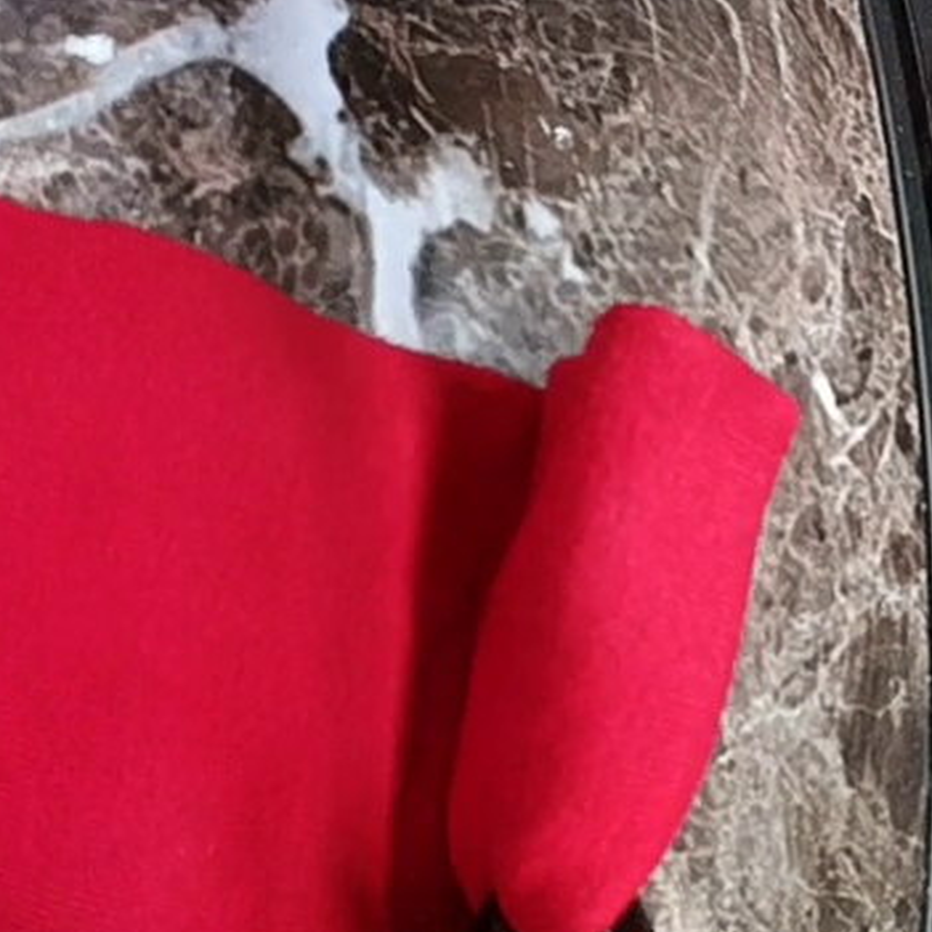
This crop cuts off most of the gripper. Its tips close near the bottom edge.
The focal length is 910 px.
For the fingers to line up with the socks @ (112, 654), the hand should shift 3.9 centimetres left.
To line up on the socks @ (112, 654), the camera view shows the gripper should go up.
